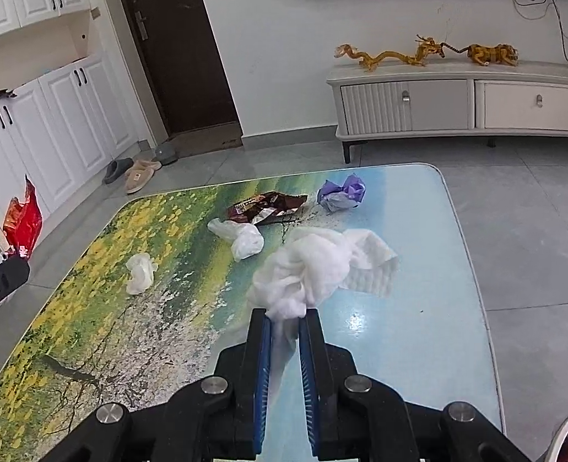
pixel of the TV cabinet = <493, 106>
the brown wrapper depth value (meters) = 0.45
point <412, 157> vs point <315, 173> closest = point <315, 173>
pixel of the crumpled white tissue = <317, 268>
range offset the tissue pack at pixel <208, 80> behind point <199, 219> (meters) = not in frame
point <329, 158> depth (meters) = 1.66
